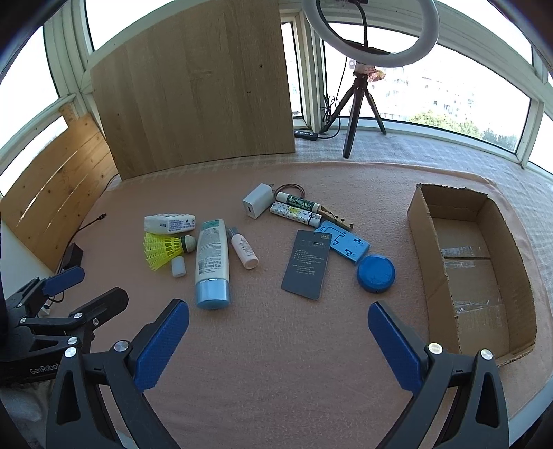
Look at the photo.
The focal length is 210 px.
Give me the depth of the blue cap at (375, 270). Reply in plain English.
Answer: The depth is 243 mm.
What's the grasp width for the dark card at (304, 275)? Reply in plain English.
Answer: Just about 49 mm.
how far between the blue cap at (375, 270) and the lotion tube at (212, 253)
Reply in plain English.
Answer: About 213 mm apart.
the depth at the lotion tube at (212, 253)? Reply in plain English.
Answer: 277 mm from the camera.
